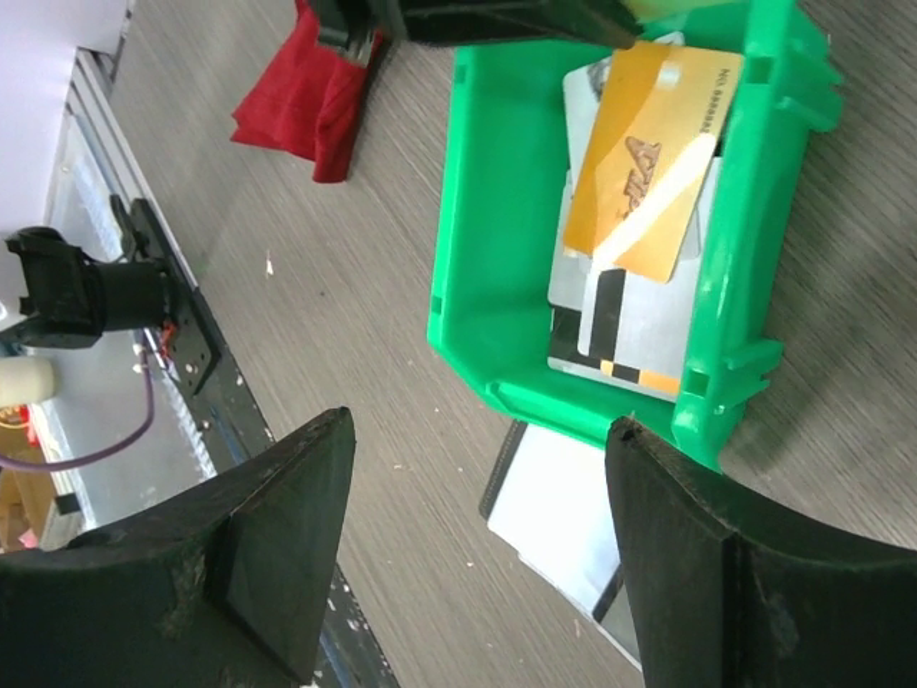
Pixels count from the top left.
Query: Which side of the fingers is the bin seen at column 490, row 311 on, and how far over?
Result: right 0.4 cm
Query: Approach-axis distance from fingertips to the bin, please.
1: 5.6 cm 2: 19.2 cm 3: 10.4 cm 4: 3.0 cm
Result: 3: 10.4 cm
